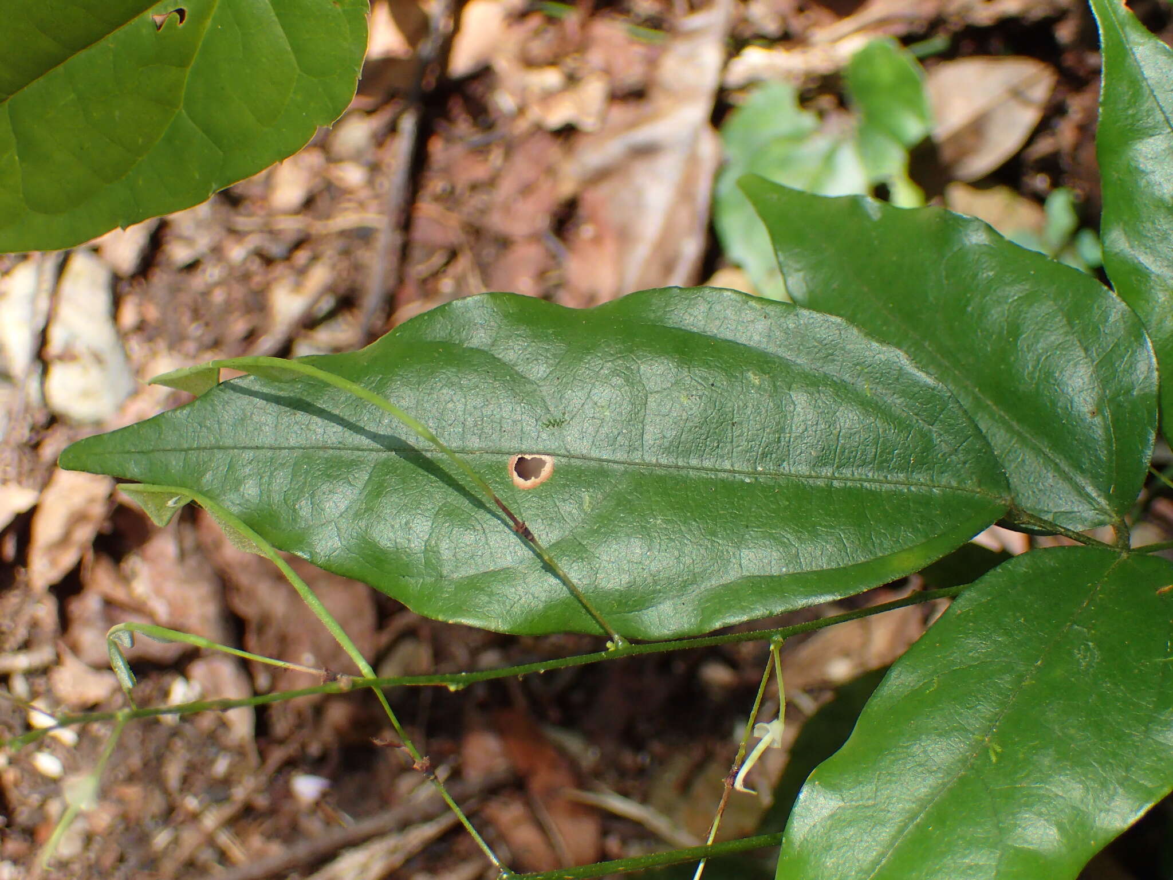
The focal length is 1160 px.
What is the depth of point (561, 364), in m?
0.125
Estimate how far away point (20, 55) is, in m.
0.130
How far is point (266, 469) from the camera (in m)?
0.121
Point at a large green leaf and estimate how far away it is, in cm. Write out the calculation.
Position in the image: (631, 444)
Edges: (61, 458), (997, 465)
Size in the image = √((997 - 61)² + (465 - 458)²) = 936 px
Real size ≈ 10.0 cm
Distance from the camera = focal length · real size / size in the image = 1160 · 10.0 / 936 = 12.4 cm
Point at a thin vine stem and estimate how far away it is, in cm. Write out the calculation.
Position in the image: (493, 676)
Edges: (14, 739), (964, 584)
Size in the image = √((964 - 14)² + (739 - 584)²) = 963 px
Real size ≈ 9.8 cm
Distance from the camera = focal length · real size / size in the image = 1160 · 9.8 / 963 = 11.8 cm
